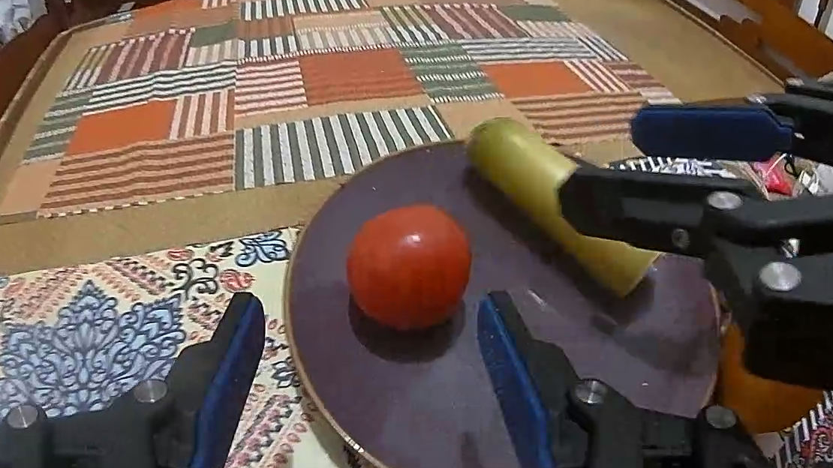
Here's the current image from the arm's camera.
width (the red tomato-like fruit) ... 0.045 metres
